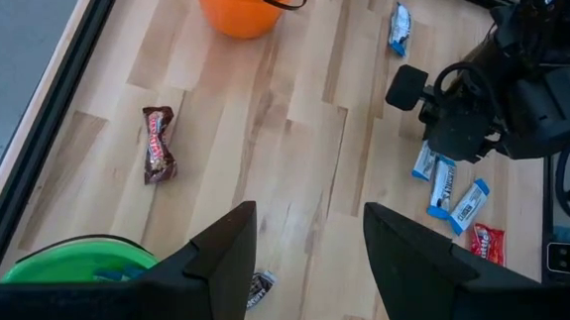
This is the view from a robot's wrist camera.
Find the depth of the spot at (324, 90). around 0.48m
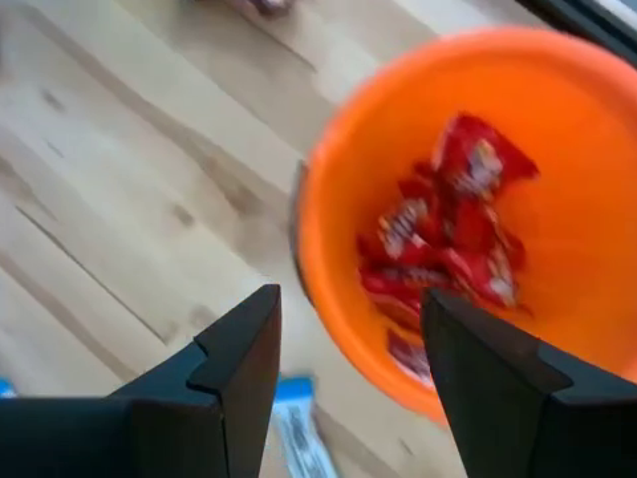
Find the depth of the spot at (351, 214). around 0.24m
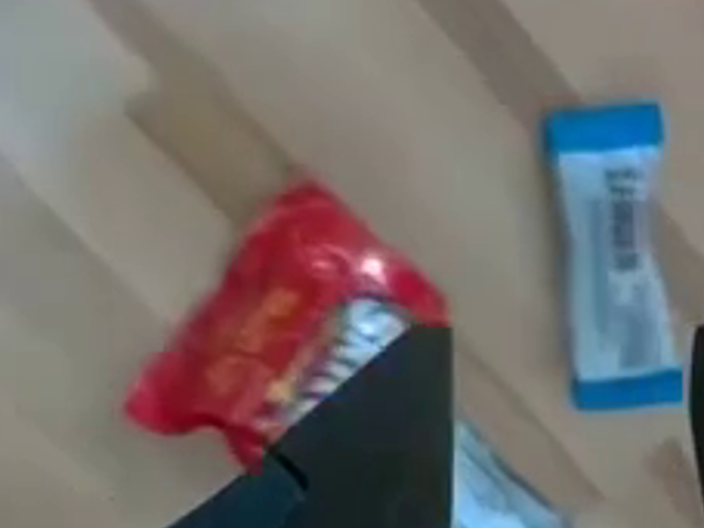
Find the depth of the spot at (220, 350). around 0.28m
